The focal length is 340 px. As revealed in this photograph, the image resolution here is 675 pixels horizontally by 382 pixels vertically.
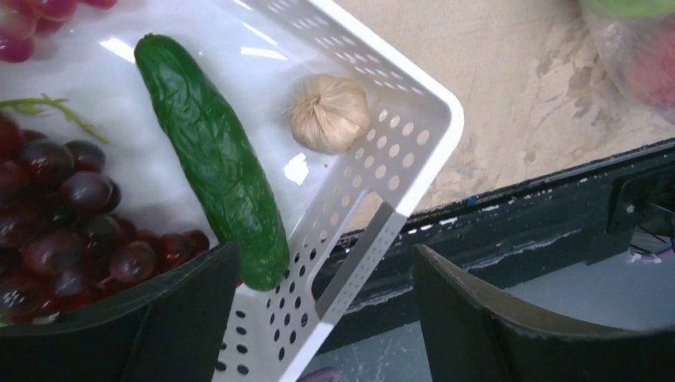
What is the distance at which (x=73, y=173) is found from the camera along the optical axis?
15.9cm

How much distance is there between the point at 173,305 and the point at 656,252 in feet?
1.869

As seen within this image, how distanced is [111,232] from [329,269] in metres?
0.169

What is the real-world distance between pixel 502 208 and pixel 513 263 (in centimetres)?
7.4

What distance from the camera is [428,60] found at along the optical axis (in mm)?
245

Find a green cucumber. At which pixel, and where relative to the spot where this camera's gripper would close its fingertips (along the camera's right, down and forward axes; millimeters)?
(215, 159), offset (-61, -42, 36)

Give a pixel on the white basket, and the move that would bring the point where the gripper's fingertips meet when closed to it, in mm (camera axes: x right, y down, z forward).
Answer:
(415, 159), offset (47, -42, 37)

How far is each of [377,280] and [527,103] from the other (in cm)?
20.1

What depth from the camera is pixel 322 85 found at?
0.654 ft

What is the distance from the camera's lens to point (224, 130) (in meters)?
0.183

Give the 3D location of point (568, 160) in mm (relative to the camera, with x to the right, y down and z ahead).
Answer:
(222, -32, 334)

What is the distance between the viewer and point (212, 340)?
4.53 inches

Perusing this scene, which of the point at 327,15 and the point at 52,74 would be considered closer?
the point at 327,15

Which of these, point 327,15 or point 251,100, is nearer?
point 327,15

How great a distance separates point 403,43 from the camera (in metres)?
0.234

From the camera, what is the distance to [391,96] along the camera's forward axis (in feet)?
0.723

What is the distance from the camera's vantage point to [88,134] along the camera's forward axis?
0.194 metres

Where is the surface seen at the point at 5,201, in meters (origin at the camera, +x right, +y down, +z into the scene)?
(-0.133, 0.004, 0.135)

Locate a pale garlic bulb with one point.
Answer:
(329, 113)

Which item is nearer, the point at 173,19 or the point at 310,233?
the point at 173,19
